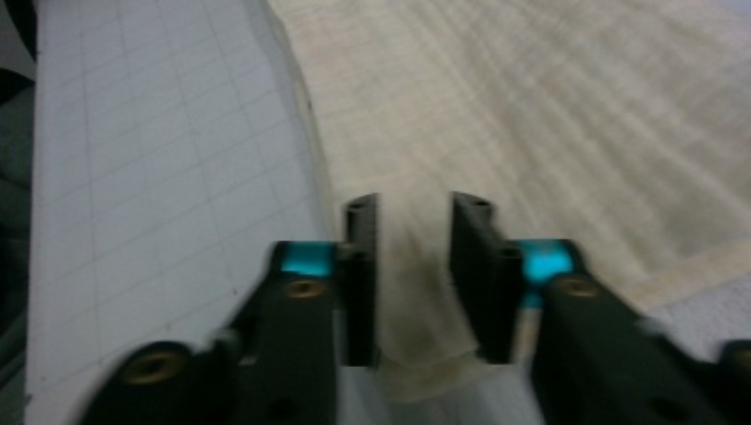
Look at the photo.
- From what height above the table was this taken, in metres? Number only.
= 0.111
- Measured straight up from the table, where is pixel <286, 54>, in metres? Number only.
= 0.000
